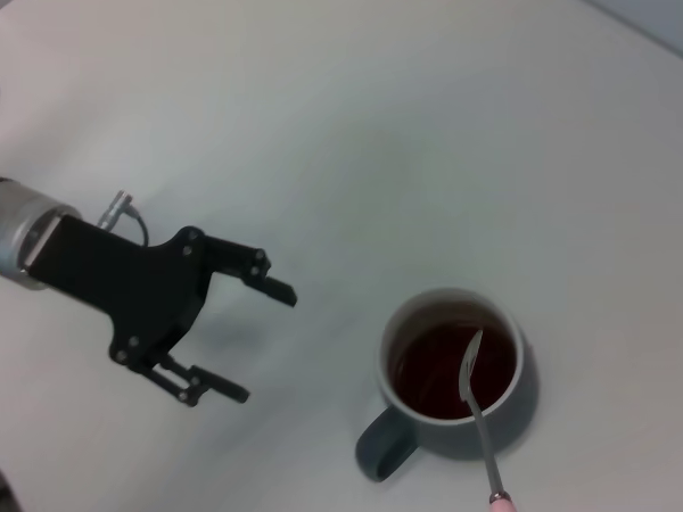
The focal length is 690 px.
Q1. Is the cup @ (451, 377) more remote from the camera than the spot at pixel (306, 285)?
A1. nope

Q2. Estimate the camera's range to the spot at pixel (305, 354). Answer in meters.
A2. approximately 0.478 meters

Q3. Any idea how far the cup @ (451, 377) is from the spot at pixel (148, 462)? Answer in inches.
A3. approximately 8.5 inches

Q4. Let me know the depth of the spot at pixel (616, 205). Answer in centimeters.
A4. approximately 46.7 centimeters

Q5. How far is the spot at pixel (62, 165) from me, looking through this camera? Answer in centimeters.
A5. approximately 61.2 centimeters

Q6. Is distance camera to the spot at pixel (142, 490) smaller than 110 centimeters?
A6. yep

